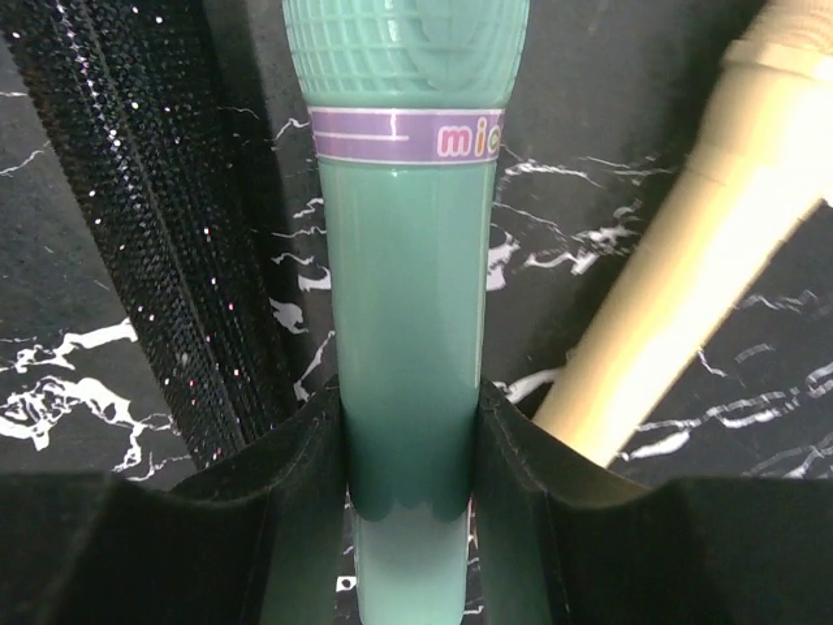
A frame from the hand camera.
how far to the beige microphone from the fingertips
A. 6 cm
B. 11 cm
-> B.
